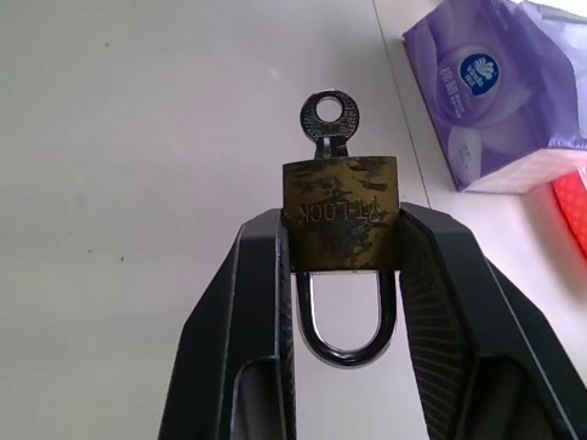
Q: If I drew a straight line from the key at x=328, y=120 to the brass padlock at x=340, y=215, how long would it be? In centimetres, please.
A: Around 2.8 cm.
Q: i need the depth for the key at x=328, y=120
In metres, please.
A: Maybe 0.111 m.
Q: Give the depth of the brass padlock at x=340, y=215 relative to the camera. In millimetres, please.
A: Its depth is about 93 mm.
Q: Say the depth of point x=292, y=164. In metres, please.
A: Approximately 0.099 m.
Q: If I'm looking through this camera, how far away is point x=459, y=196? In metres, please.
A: It's about 0.293 m away.
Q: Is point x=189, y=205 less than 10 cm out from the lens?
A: Nope.
